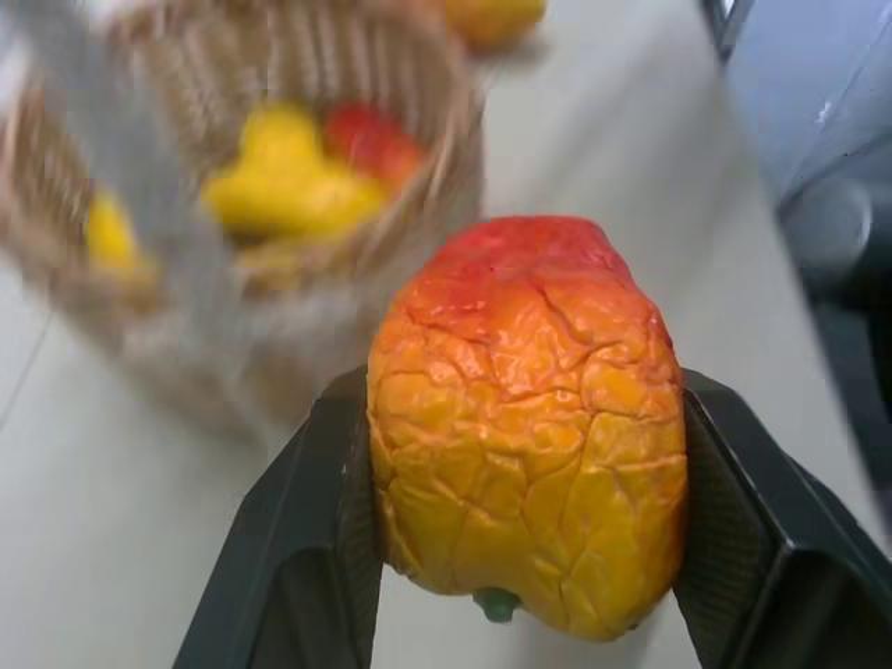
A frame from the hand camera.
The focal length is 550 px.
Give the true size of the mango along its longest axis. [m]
0.059 m
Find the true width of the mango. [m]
0.040 m
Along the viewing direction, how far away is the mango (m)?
0.064 m
